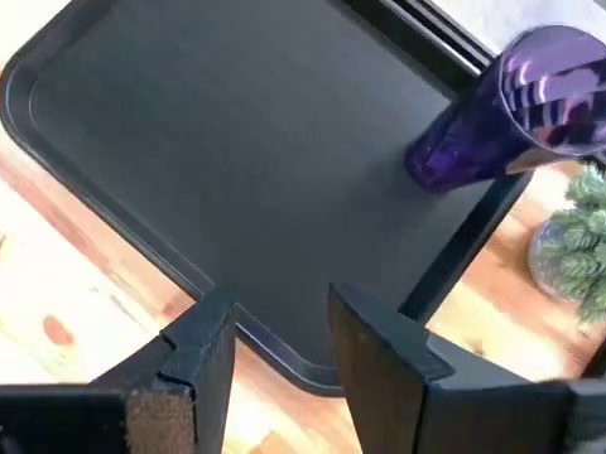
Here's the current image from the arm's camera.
**Question:** how far forward along the gripper's axis is the purple cup relative to the finger tips
**Answer:** around 234mm

**Question:** How much does the wrist need to advance for the fingertips to be even with the plant?
**Answer:** around 191mm

**Question:** Sideways, where's the purple cup compared to the fingertips?
**Answer:** 218mm right

**Question:** How far do the fingertips need to slide left or right to match up with the plant?
**Answer:** 257mm right

